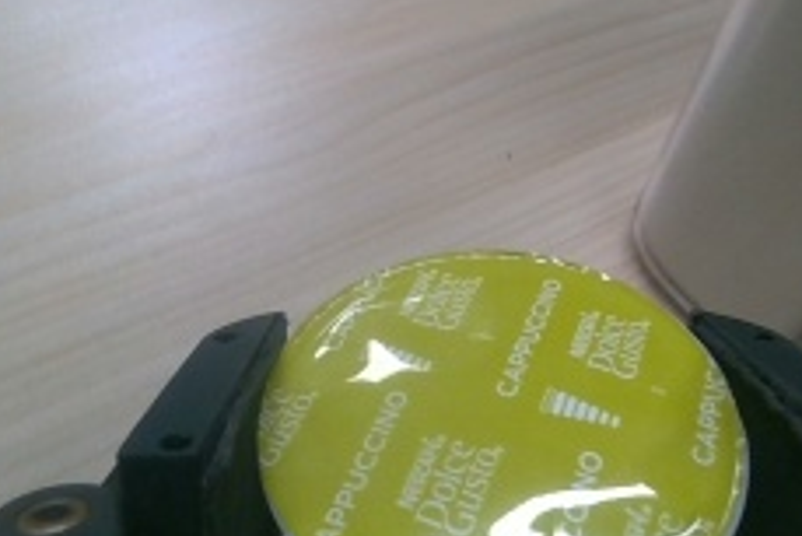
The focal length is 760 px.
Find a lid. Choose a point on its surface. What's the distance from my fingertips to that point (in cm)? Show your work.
Where the fingertips would meet: at (478, 373), depth ≈ 11.4 cm
Lid: at (502, 453), depth ≈ 7.6 cm
Forward = object depth - fingertip depth = 7.6 - 11.4 = -3.8 cm
Right of the fingertips ≈ -0.1 cm
Down from the fingertips ≈ 0.6 cm
Total distance = √(forward² + right² + down²) = √((-3.8)² + (-0.1)² + 0.6²) = 3.8 cm
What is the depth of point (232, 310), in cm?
20.4
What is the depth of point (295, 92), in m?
0.265
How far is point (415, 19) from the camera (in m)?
0.304
